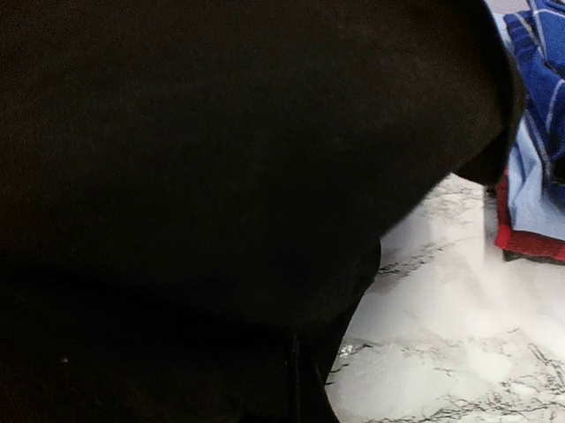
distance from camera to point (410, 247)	7.0 in
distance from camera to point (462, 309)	5.9 in
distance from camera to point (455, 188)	7.5 in
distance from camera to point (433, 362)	5.5 in
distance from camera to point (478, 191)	7.3 in
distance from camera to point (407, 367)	5.6 in
